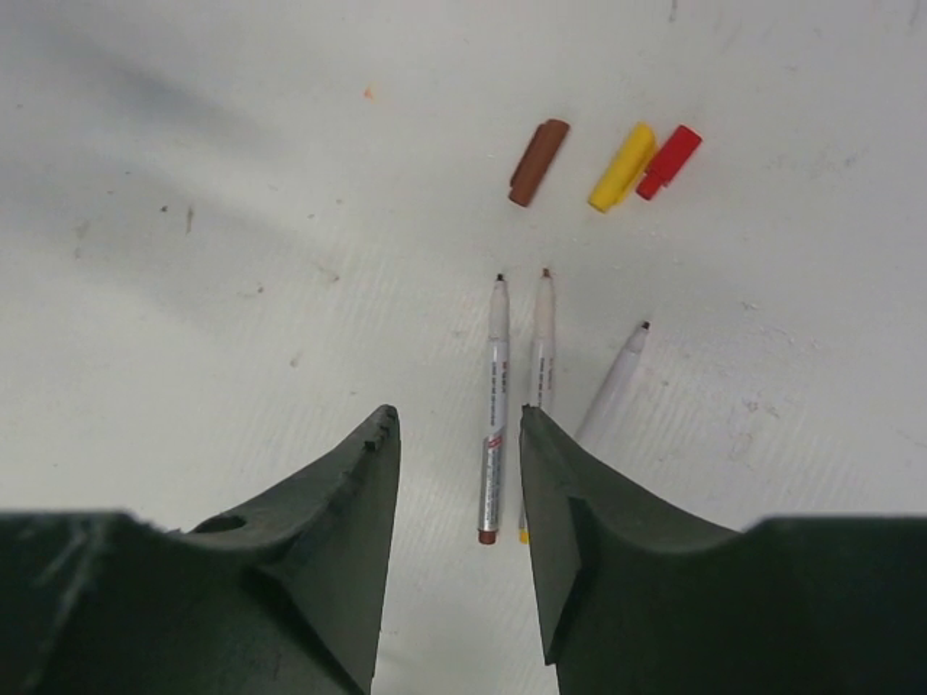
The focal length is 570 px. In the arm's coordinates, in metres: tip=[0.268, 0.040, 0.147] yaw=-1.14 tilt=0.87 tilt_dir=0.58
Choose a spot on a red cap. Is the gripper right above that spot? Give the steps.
Red cap: at (684, 141)
Spot straight below the gripper: (507, 380)
Error right in the picture ~ 0.079 m
Error up in the picture ~ 0.109 m
Picture right, in the arm's axes = (cos(yaw), sin(yaw)) = (cos(-1.14), sin(-1.14)) = (0.418, -0.909)
Picture up, in the arm's axes = (-sin(yaw), cos(yaw)) = (0.909, 0.418)
Move = error right * picture right + error up * picture up = 0.079 * (0.418, -0.909) + 0.109 * (0.909, 0.418) = (0.132, -0.026) m
New position = tip + move = (0.268, 0.040) + (0.132, -0.026) = (0.400, 0.014) m
Length of the move = sqrt(0.132**2 + (-0.026)**2) = 0.135 m
Lined up (within 0.02 m)? 0.135 >= 0.02, so no
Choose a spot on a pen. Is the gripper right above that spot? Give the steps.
Pen: at (494, 445)
Spot straight below the gripper: (507, 380)
Error right in the picture ~ -0.006 m
Error up in the picture ~ -0.032 m
Picture right, in the arm's axes = (cos(yaw), sin(yaw)) = (cos(-1.14), sin(-1.14)) = (0.418, -0.909)
Picture up, in the arm's axes = (-sin(yaw), cos(yaw)) = (0.909, 0.418)
Move = error right * picture right + error up * picture up = -0.006 * (0.418, -0.909) + (-0.032) * (0.909, 0.418) = (-0.032, -0.008) m
New position = tip + move = (0.268, 0.040) + (-0.032, -0.008) = (0.236, 0.032) m
Length of the move = sqrt((-0.032)**2 + (-0.008)**2) = 0.033 m
Lined up (within 0.02 m)? 0.033 >= 0.02, so no
